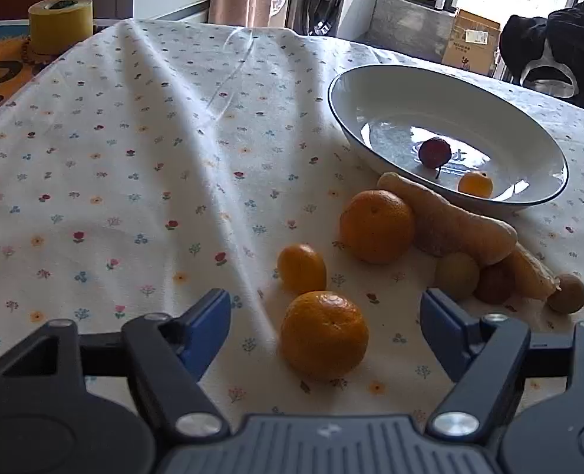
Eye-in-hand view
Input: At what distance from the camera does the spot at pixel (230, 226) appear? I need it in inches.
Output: 9.8 in, roughly.
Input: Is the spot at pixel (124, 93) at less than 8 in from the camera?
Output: No.
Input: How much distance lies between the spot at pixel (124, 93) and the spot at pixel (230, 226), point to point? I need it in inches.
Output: About 7.9 in apart.
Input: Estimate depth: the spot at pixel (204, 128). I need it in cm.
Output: Roughly 32.2 cm from the viewpoint.
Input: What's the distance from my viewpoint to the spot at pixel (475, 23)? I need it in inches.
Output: 84.4 in or so.
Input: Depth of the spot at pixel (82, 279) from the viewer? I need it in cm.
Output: 21.7 cm, roughly.
